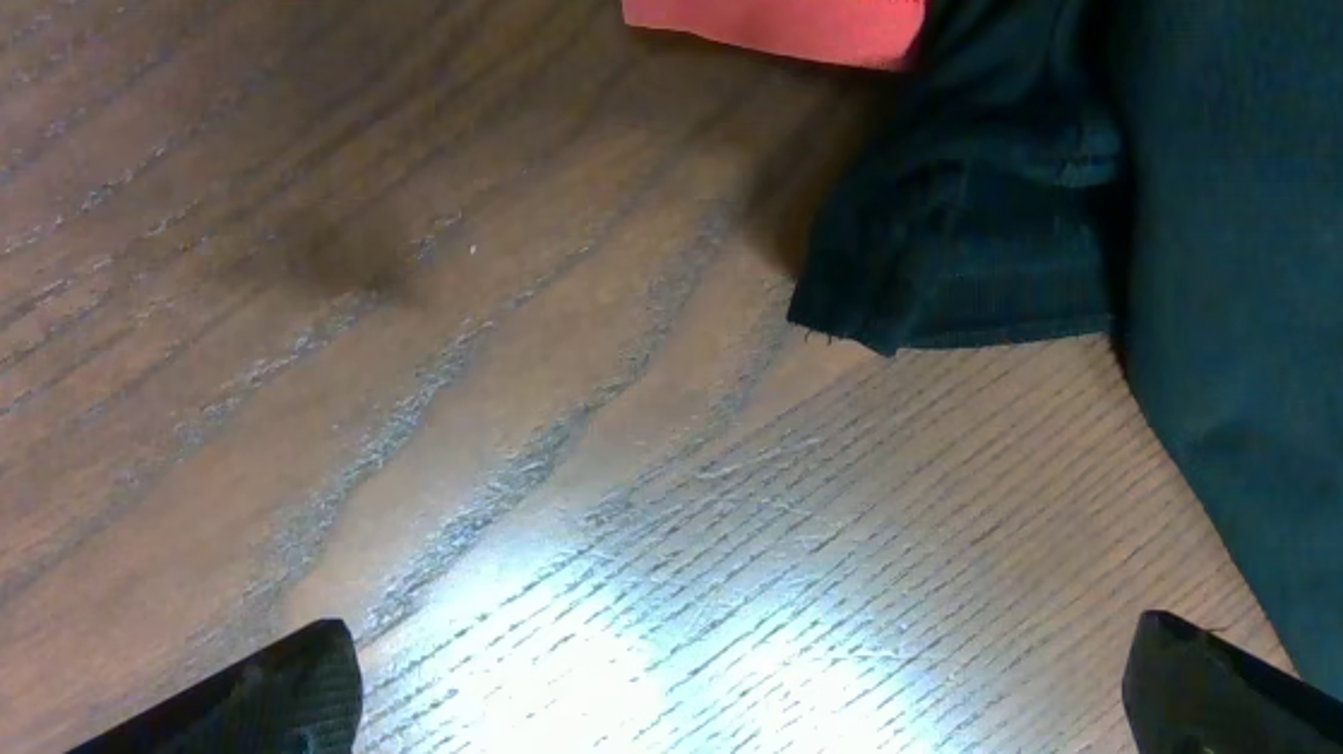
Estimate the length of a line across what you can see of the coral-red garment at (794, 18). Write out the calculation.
Actual size ≈ 5.3 cm
Opposite edges: (625, 18), (921, 18)
Size in pixels = 921 - 625 = 296 px
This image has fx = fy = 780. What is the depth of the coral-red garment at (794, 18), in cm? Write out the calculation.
Depth = focal length × actual size / size in pixels = 780 × 5.3 / 296 = 14.0 cm
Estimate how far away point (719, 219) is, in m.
0.158
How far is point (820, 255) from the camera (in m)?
0.145
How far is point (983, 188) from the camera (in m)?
0.147
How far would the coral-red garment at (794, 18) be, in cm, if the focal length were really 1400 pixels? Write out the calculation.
Depth = focal length × actual size / size in pixels = 1400 × 5.3 / 296 = 25.1 cm
